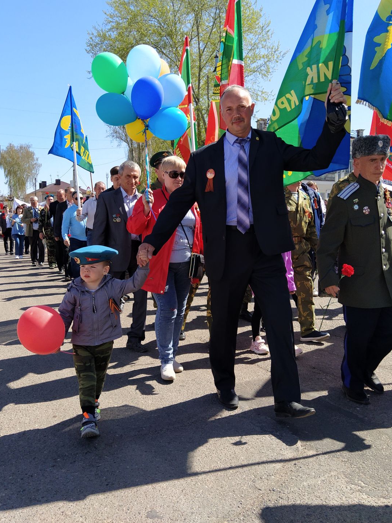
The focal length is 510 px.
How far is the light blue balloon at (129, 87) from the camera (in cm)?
693.0
